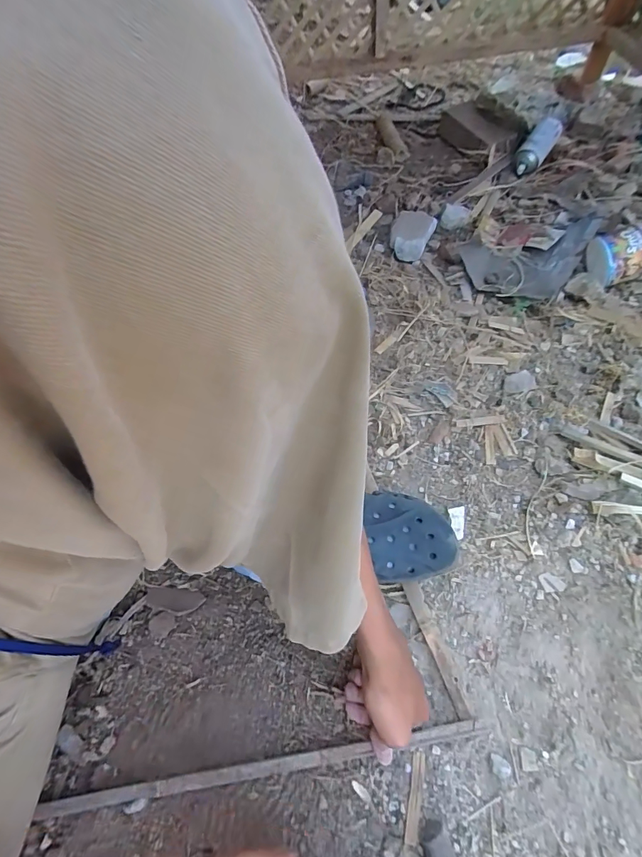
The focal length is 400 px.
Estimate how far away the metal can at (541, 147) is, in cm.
100.5
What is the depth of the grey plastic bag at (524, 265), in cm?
80.3
